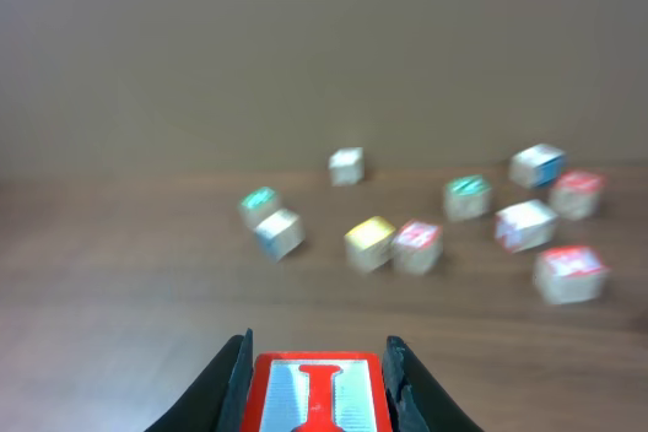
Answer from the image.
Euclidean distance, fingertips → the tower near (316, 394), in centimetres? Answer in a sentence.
The tower near (316, 394) lies roughly 1.5cm from the fingertips.
